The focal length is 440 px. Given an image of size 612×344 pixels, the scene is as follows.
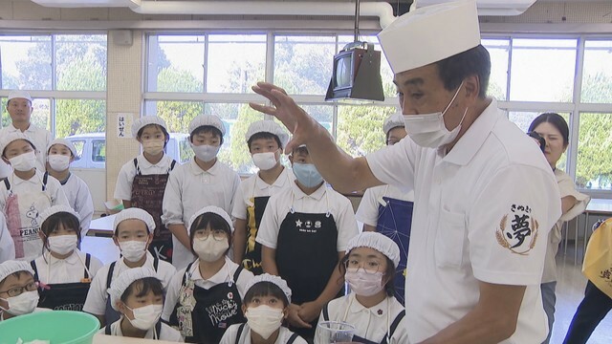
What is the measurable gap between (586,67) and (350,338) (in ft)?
23.8

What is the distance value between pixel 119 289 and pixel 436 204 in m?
1.52

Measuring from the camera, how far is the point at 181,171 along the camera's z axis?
274cm

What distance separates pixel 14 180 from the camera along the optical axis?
8.99 ft

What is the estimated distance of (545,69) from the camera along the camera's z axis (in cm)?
682

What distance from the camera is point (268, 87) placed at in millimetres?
1188

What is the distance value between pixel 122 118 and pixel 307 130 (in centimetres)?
689

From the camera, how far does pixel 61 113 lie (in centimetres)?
766

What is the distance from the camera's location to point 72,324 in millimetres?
1171

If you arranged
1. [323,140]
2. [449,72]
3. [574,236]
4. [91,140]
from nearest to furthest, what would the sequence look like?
[449,72], [323,140], [574,236], [91,140]

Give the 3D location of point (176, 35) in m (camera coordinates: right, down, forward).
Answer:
(-2.18, -2.29, 7.36)

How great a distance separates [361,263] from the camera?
197cm

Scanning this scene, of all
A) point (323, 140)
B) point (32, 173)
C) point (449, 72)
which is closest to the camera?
point (449, 72)

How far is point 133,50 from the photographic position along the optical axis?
726 centimetres

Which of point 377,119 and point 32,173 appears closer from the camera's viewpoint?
point 32,173

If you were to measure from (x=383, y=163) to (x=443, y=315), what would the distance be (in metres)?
0.45

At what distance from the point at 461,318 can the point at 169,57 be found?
7.40 metres

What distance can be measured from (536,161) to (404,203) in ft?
4.50

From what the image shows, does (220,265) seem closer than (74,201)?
Yes

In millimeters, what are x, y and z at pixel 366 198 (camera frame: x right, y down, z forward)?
(339, 147, 2447)

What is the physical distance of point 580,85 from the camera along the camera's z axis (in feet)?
22.0

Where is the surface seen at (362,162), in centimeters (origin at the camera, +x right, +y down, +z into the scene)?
(17, -3, 132)

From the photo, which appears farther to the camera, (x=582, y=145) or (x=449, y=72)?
(x=582, y=145)
